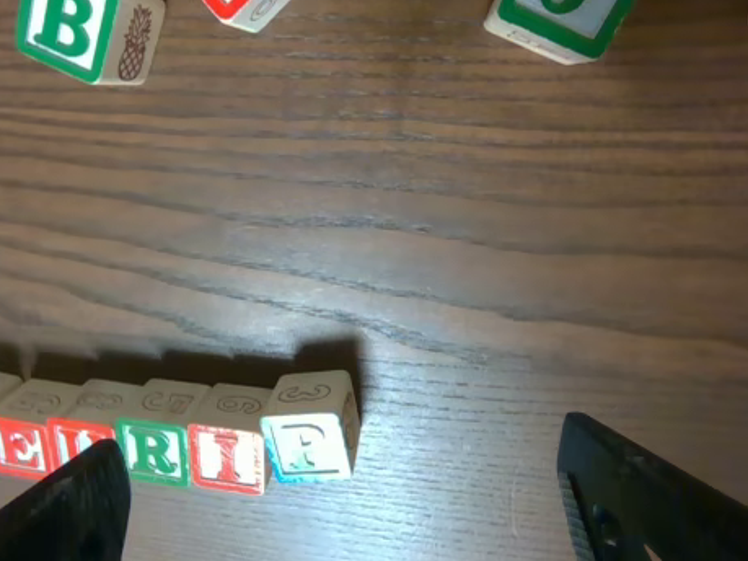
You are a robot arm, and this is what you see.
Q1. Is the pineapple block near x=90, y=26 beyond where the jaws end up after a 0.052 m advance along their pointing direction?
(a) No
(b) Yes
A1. b

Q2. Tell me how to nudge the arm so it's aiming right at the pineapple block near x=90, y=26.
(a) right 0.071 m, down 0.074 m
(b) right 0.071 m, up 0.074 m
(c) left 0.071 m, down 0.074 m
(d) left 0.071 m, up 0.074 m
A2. d

